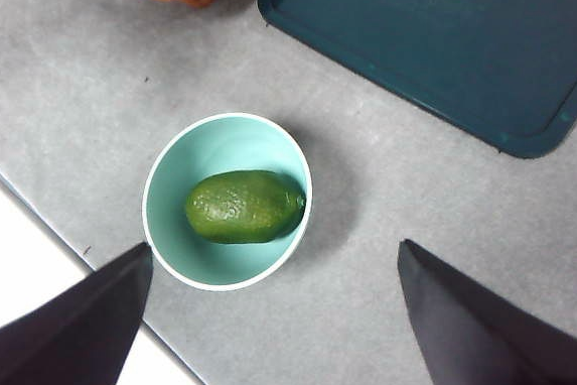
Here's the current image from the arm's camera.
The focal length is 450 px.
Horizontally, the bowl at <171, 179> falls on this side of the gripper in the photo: left
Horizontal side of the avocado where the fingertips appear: right
